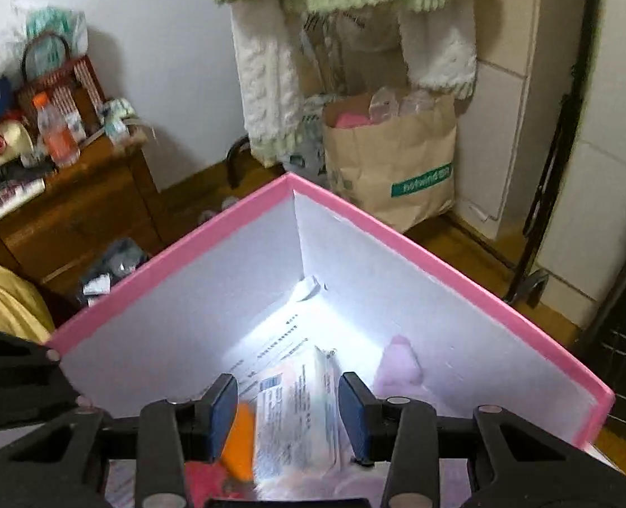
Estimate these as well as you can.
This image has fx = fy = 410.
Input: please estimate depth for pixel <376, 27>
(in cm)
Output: About 98.8 centimeters from the camera.
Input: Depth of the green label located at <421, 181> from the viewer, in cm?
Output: It's 94.1 centimeters away.
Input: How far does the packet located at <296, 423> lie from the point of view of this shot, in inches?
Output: It's 8.1 inches away.
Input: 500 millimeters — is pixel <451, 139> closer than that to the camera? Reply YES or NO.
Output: NO.
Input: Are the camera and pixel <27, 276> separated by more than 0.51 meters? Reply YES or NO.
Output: YES.
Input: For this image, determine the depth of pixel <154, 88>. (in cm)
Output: Close to 112.0 centimeters.
